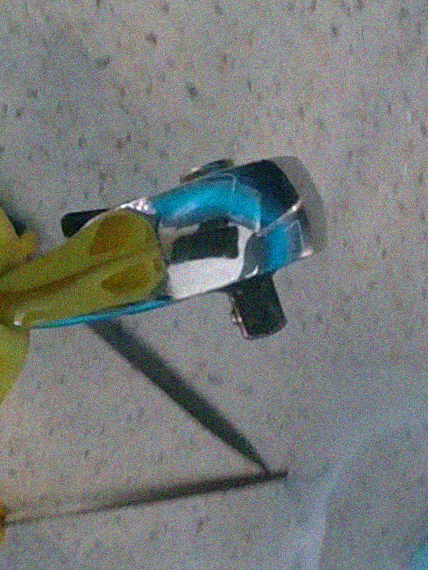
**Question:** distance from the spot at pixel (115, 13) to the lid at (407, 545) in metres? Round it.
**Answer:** Roughly 0.21 meters

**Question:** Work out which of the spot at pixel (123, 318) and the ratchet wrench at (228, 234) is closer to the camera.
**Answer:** The ratchet wrench at (228, 234)

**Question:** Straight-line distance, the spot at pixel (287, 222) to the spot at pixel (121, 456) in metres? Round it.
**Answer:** Roughly 0.16 meters

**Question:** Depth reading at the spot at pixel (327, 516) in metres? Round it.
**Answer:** Roughly 0.23 meters

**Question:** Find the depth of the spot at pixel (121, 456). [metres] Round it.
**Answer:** Roughly 0.22 meters

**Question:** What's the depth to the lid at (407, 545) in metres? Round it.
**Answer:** Roughly 0.23 meters

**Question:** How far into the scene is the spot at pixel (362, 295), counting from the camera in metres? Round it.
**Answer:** Roughly 0.20 meters

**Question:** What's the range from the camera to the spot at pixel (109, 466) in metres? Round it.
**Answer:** Roughly 0.22 meters

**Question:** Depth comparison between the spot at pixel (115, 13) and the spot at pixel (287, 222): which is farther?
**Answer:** The spot at pixel (115, 13)

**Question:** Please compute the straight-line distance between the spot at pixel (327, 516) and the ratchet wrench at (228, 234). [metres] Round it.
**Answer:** Roughly 0.18 meters

